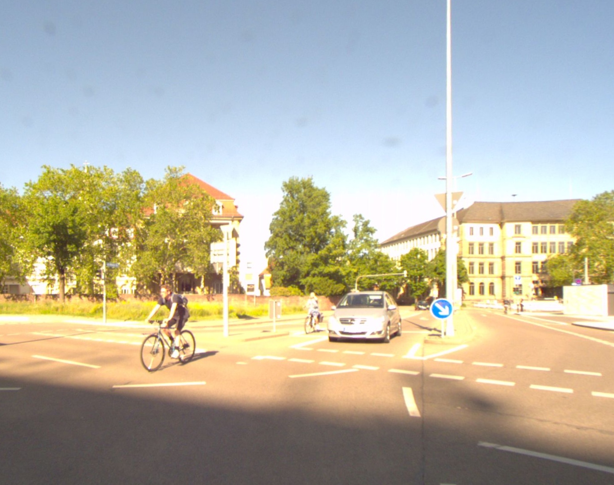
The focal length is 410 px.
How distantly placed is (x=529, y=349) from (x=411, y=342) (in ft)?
9.97

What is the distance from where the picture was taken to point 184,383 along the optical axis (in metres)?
6.77

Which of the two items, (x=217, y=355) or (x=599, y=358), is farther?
(x=599, y=358)

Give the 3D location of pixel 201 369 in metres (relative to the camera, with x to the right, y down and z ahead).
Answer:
(-2.27, 2.69, 8.23)

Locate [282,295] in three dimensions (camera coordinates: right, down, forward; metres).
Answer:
(-3.90, 7.39, 57.24)

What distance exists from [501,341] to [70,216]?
31839 mm

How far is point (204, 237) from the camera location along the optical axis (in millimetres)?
52361

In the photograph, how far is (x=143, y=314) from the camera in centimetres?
2501

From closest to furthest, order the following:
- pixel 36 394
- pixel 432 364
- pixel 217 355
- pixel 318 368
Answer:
pixel 36 394, pixel 318 368, pixel 432 364, pixel 217 355

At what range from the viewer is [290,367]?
8.56 metres

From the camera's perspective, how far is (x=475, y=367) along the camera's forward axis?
924 cm

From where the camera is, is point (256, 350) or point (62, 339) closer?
point (256, 350)

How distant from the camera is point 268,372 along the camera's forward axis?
798 centimetres

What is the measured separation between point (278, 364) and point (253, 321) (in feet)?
62.5

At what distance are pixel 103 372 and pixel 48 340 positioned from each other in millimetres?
7606

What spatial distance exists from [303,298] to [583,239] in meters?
57.9

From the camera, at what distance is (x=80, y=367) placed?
318 inches

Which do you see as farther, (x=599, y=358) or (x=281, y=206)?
(x=281, y=206)

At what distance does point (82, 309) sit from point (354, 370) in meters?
25.8

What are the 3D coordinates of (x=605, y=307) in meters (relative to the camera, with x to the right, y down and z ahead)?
(25.23, 6.12, 41.63)

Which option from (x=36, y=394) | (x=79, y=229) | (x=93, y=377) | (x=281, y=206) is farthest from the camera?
(x=281, y=206)

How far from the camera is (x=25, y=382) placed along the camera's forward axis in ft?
21.5

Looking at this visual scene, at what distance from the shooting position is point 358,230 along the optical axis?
70.0 m
